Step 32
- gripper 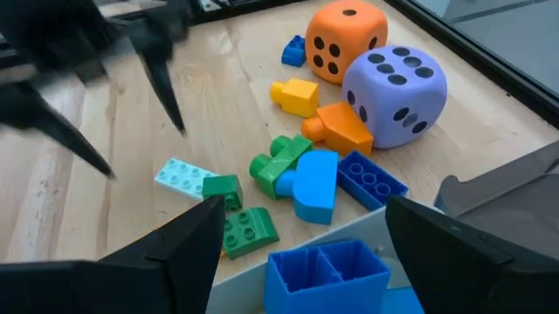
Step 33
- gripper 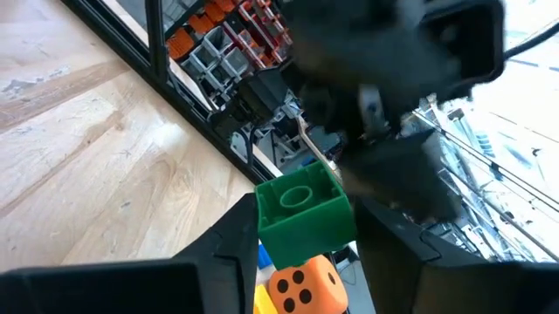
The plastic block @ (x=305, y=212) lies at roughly 3.7 in from the camera.
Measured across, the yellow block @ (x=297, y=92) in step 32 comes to 1.7 in.
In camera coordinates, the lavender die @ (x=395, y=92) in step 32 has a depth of 10.0 in.
